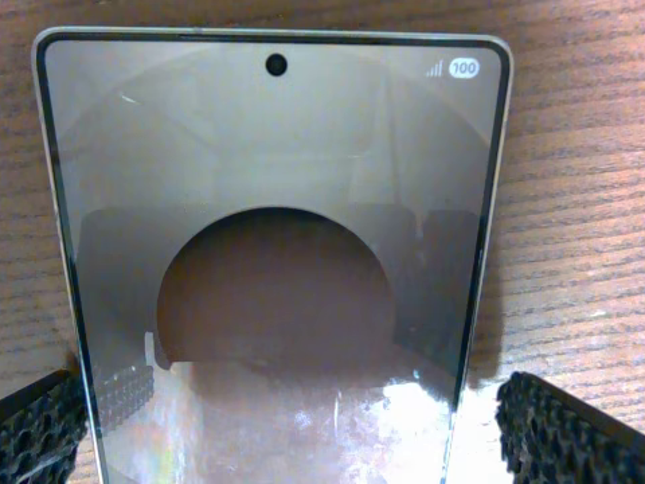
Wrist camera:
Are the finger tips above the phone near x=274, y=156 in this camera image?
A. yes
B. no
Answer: B
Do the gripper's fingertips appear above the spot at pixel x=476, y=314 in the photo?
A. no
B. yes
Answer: A
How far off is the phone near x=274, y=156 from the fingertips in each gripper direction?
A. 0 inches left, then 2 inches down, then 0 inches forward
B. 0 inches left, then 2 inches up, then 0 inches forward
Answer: B
